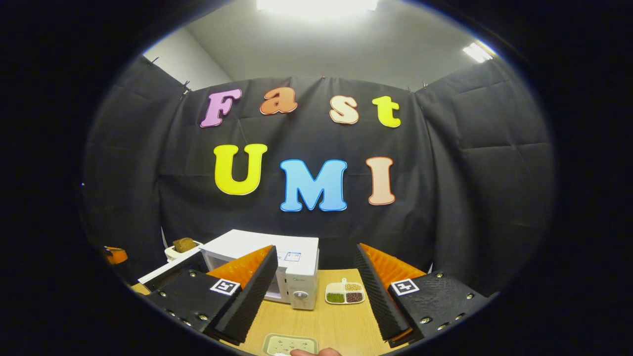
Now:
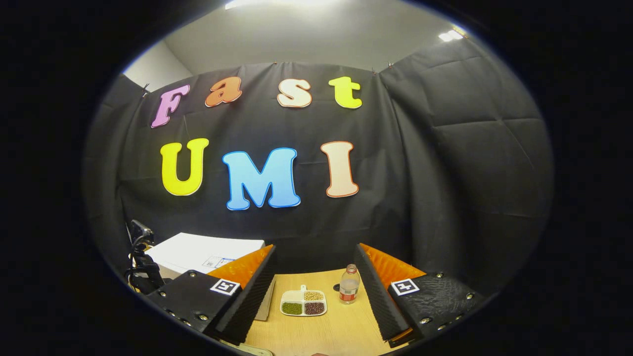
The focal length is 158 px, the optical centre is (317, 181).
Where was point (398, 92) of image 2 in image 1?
[432, 113]
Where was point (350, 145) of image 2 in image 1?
[390, 161]
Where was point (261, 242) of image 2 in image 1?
[316, 240]
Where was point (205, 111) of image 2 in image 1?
[261, 118]
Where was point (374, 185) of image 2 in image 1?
[407, 196]
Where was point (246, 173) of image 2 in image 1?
[302, 179]
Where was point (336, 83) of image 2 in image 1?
[379, 102]
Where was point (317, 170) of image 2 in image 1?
[362, 181]
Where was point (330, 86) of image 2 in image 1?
[374, 105]
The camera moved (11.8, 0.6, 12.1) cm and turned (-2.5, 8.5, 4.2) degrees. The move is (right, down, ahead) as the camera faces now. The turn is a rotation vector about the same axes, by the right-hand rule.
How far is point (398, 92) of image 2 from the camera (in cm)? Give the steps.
Match in image 1: (432, 113)
Lens distortion: too large to triangulate
Depth: about 68.7 cm
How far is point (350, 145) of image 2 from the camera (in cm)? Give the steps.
Match in image 1: (390, 161)
Lens distortion: too large to triangulate
Depth: about 76.4 cm
